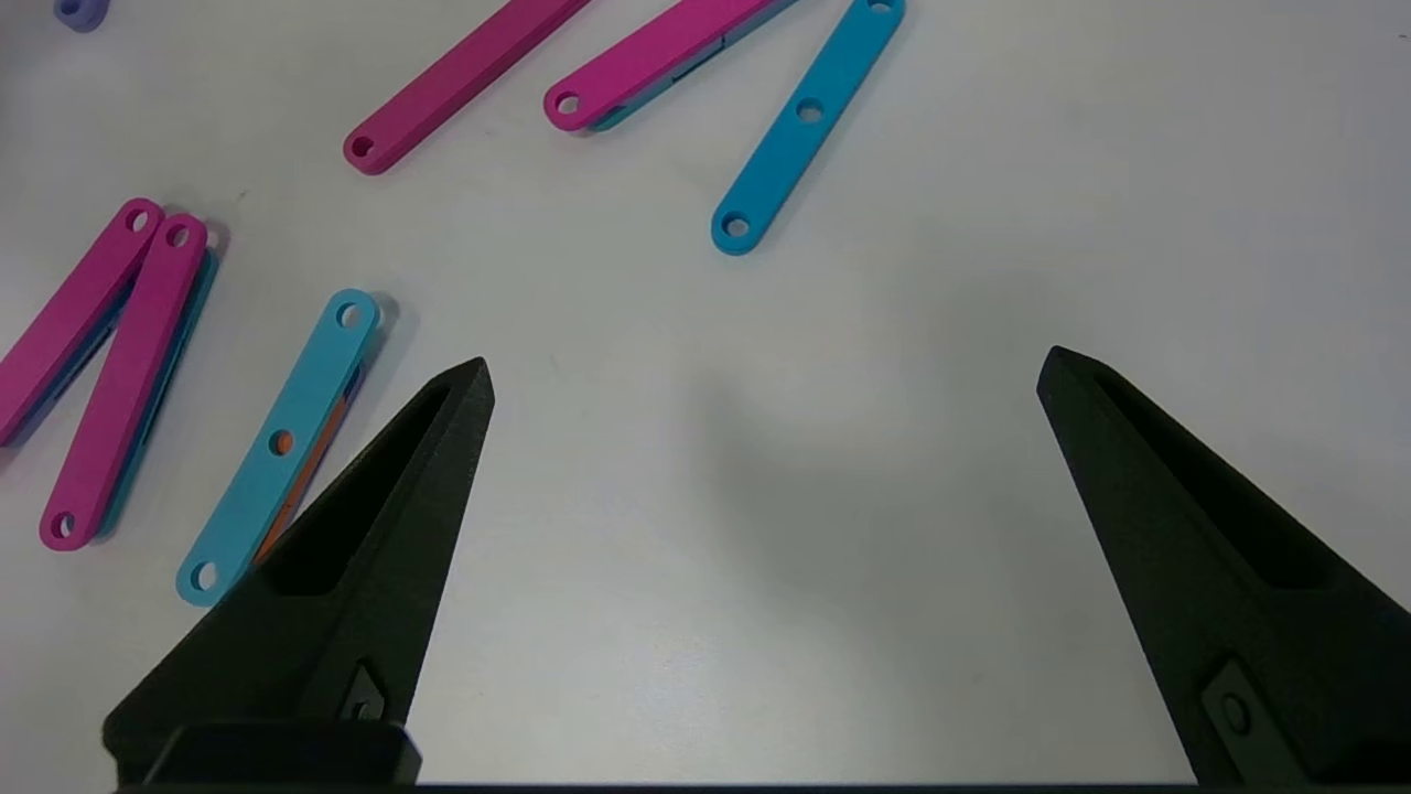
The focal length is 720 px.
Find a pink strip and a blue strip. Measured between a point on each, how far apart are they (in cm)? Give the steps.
Pink strip: pixel (81, 497), depth: about 25.2 cm
Blue strip: pixel (325, 367), depth: about 25.2 cm
Difference in the image plane: about 9.9 cm
Depth difference = 25.2 - 25.2 = 0.0 cm
Distance = sqrt(difference in the image plane^2 + depth difference^2) = sqrt(9.9^2 + 0.0^2) = 9.9 cm
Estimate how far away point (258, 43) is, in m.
0.301
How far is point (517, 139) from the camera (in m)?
0.275
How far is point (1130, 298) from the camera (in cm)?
23.5
